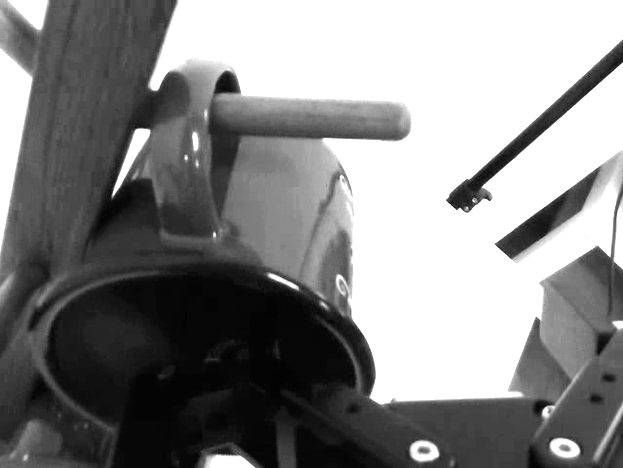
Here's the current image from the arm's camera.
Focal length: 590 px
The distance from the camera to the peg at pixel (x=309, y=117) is 14 centimeters.
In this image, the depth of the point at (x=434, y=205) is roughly 60 centimeters.
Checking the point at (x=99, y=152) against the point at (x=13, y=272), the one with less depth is the point at (x=99, y=152).
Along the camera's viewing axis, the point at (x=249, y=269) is 14 centimeters out.
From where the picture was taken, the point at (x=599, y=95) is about 85 centimeters away.
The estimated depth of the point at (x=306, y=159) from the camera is 19 centimeters.
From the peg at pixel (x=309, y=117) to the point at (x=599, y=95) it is 83 centimeters.
